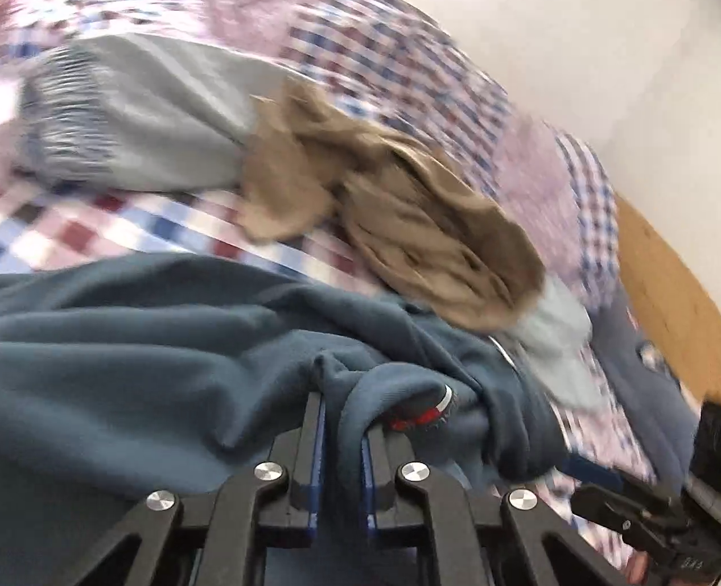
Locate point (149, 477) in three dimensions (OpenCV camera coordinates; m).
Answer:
(-0.073, 0.064, 0.094)

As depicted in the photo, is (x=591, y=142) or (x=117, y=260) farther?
(x=591, y=142)

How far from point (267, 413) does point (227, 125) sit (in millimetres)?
263

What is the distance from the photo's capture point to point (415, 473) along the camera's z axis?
75 millimetres

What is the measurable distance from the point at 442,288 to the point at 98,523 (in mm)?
309

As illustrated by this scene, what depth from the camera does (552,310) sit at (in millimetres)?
548

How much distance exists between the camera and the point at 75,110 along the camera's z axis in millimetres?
167

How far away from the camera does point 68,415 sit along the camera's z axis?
0.088 m

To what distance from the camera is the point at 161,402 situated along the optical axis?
11.2 centimetres

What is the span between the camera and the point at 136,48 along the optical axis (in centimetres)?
20.1

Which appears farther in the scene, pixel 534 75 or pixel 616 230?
pixel 534 75

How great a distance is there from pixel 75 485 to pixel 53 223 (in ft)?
0.552

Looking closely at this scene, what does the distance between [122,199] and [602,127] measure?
1.699 meters

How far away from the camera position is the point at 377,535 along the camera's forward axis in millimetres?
62

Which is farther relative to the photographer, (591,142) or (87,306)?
(591,142)

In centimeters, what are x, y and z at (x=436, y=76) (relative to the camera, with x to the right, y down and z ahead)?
(17.7, -48.5, 66.4)

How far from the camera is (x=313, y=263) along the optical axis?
283 mm

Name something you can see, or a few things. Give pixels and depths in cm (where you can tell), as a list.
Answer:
- wooden floor [686, 295]
- dark teal sweatshirt [88, 352]: 10.3 cm
- checked bedspread [60, 227]: 15.9 cm
